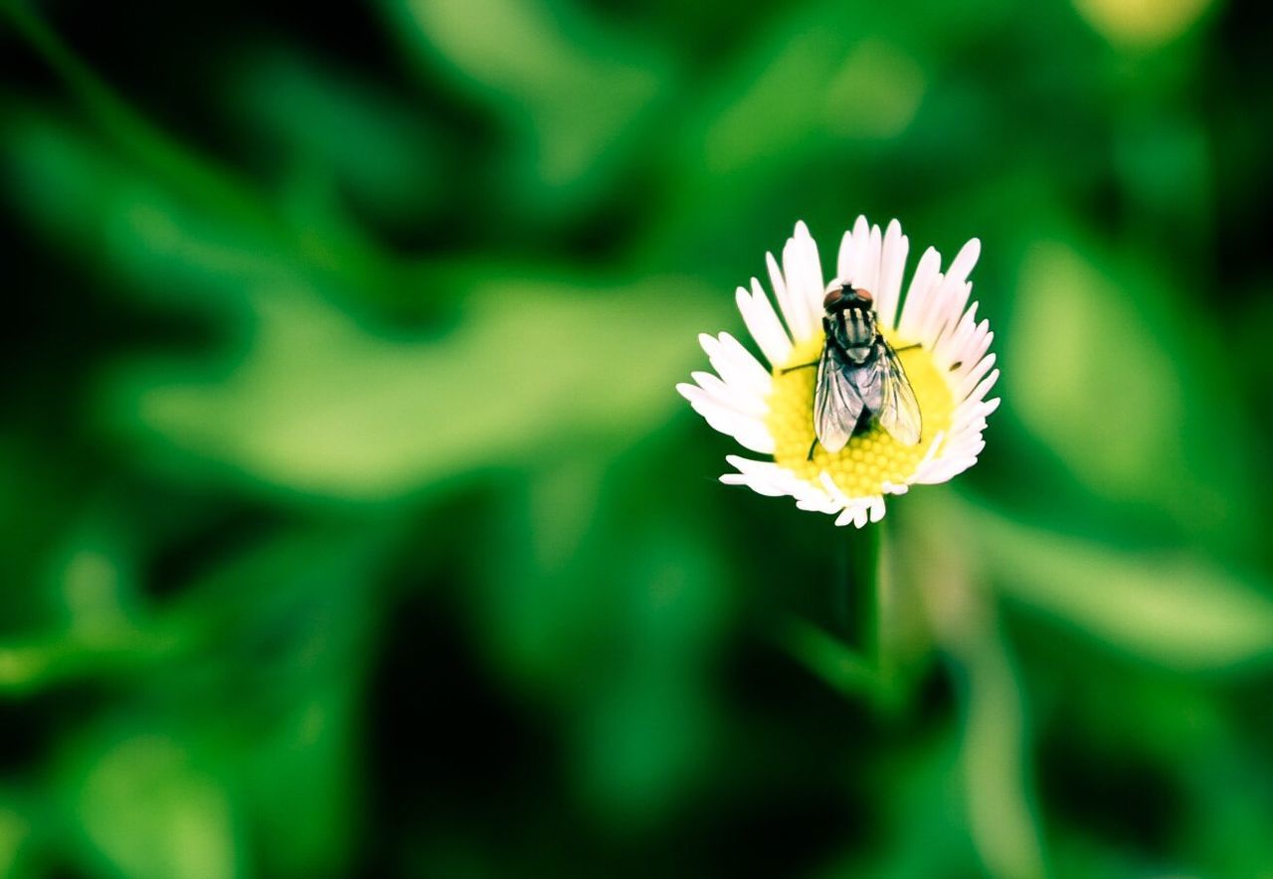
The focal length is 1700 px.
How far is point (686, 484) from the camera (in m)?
0.116
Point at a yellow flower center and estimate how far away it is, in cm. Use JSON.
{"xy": [862, 446], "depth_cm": 8.8}
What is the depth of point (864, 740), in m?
0.116
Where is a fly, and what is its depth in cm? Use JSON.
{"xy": [859, 377], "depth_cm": 8.6}
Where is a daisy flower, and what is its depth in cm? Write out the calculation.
Location: (800, 341)
Edge pixels: (721, 478), (976, 303)
Size in pixels = sqrt((976 - 721)^2 + (478 - 303)^2) = 309 px
Physical size: about 1.6 cm
Depth = focal length * physical size / size in pixels = 1700 * 1.6 / 309 = 8.8 cm
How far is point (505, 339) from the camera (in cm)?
11.3
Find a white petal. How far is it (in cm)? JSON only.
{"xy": [919, 292], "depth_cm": 8.9}
